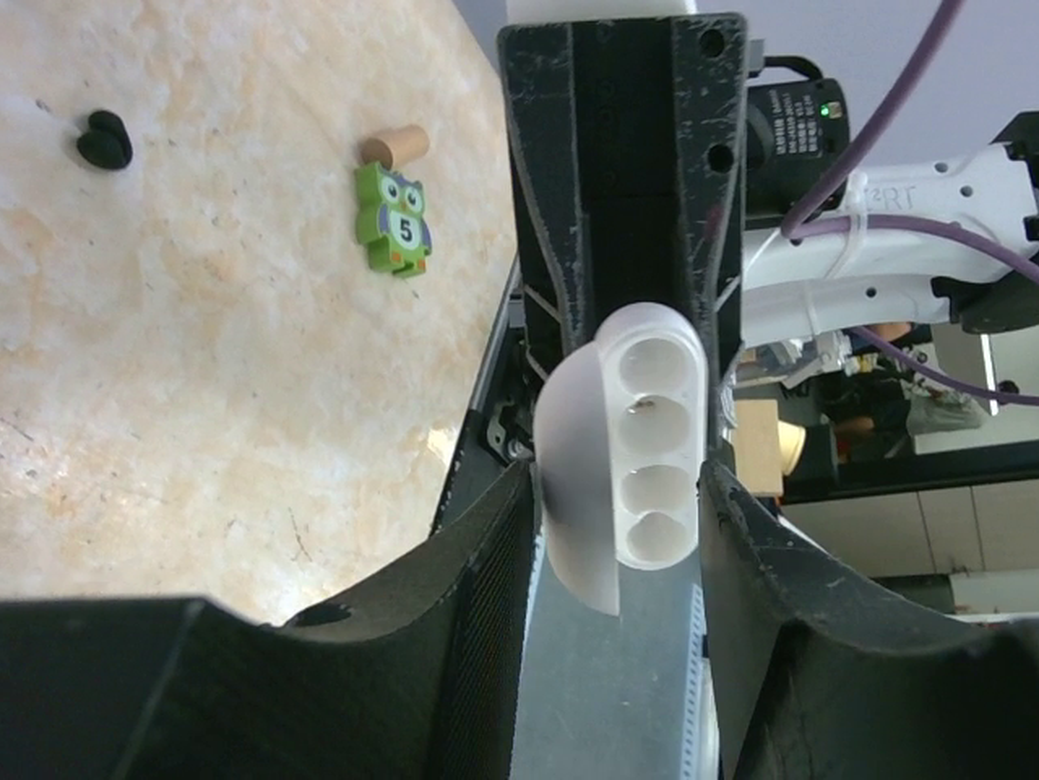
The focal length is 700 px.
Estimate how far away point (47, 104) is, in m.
0.302
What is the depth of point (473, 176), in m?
0.603
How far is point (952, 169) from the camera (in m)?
0.377
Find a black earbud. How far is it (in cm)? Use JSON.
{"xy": [104, 142], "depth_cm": 31.1}
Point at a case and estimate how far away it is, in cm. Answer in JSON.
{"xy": [650, 439], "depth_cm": 14.5}
